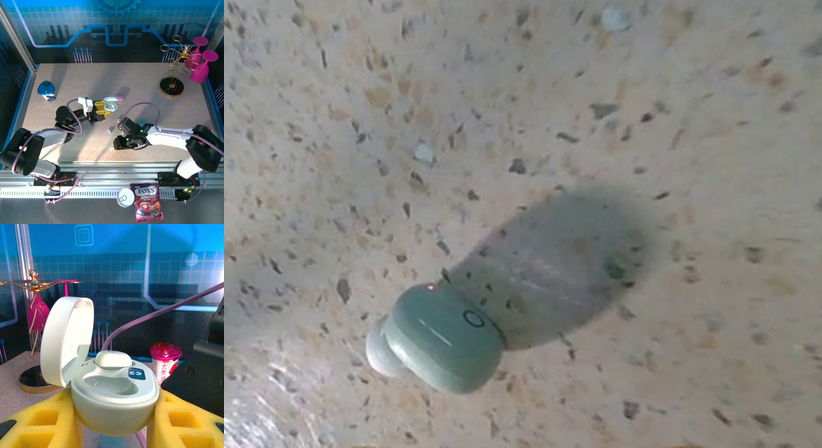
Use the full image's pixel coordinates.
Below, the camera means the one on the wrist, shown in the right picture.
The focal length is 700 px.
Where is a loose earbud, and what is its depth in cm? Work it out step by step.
Location: (442, 335)
Endpoints: (392, 308), (479, 386)
Span in pixels = sqrt((479 - 392)**2 + (386 - 308)**2) = 117 px
Real span ~ 2.0 cm
Depth = focal length * real span / span in pixels = 700 * 2.0 / 117 = 12.0 cm
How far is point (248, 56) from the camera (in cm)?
13.9
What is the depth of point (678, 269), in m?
0.108
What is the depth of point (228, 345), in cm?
16.2
